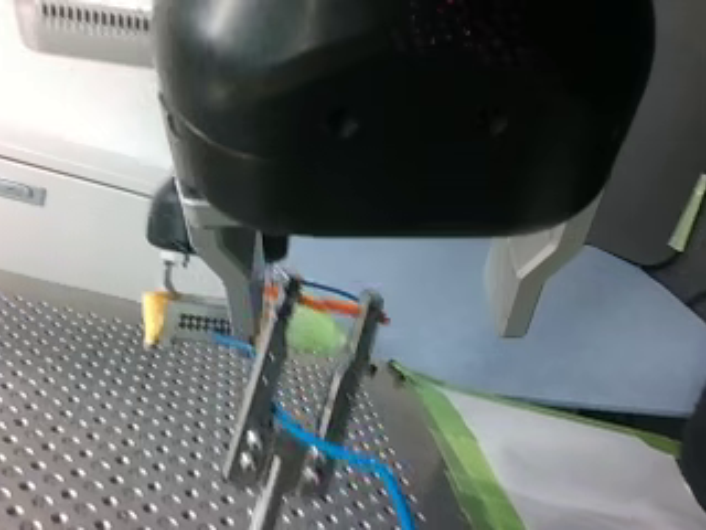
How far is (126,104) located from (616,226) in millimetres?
864

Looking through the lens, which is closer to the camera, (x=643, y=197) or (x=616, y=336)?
(x=616, y=336)

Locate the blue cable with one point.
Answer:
(340,451)

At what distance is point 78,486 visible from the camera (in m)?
0.335

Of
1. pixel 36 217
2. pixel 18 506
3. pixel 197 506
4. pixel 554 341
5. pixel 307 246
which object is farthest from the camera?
pixel 36 217

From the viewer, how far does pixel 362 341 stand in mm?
198

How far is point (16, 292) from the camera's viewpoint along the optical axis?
22.34 inches

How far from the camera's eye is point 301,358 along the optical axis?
2.038 feet

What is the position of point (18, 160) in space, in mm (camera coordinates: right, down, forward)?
(-510, -160, 1015)

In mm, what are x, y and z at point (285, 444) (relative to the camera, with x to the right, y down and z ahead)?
(-19, 52, 192)

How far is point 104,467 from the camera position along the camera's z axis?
1.188ft

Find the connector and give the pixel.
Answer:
(195,323)

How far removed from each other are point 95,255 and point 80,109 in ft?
0.803

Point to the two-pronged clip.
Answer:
(347, 358)

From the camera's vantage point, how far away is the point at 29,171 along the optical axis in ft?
3.348

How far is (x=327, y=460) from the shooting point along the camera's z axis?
19.5 cm

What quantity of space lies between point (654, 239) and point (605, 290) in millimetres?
167

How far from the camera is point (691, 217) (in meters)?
1.102

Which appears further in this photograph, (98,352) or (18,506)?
(98,352)
